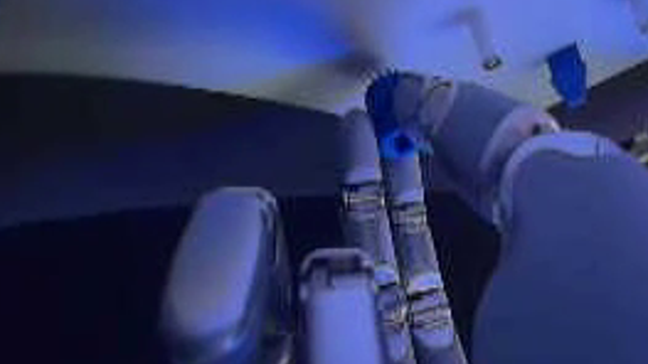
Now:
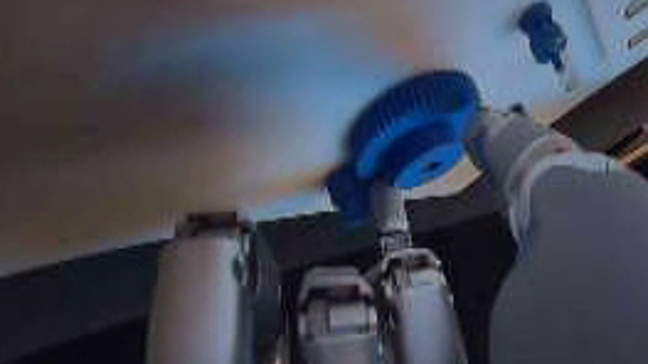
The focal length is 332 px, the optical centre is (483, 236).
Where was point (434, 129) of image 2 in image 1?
moved
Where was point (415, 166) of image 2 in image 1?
moved
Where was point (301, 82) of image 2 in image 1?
out of view
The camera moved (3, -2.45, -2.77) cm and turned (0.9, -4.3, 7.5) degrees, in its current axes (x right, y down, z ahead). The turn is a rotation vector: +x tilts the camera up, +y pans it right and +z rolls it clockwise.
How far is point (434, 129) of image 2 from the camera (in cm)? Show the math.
Same point in image 1: it moved, so can't triangulate
Depth by eye ≈ 12.8 cm
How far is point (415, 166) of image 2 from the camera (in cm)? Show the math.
Same point in image 1: it moved, so can't triangulate
Depth by eye ≈ 13.4 cm
